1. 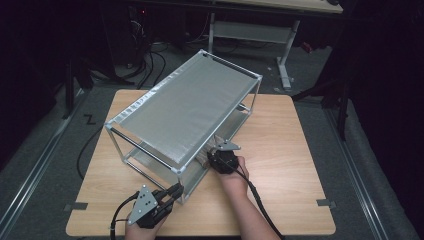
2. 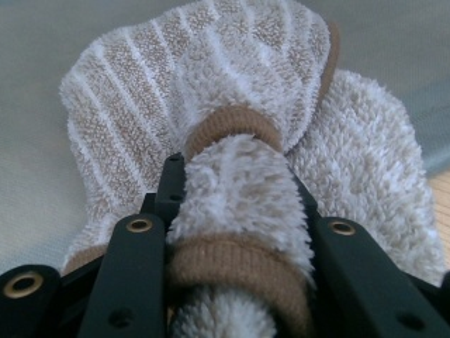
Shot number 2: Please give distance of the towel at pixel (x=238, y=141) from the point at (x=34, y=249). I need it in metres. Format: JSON {"estimate_m": 0.087}
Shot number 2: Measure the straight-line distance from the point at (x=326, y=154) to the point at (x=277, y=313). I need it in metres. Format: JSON {"estimate_m": 0.063}
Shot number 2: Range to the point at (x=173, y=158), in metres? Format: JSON {"estimate_m": 0.101}
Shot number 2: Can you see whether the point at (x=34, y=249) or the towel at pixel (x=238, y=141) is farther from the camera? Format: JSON {"estimate": "point at (x=34, y=249)"}
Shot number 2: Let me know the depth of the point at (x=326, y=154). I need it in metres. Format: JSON {"estimate_m": 0.109}
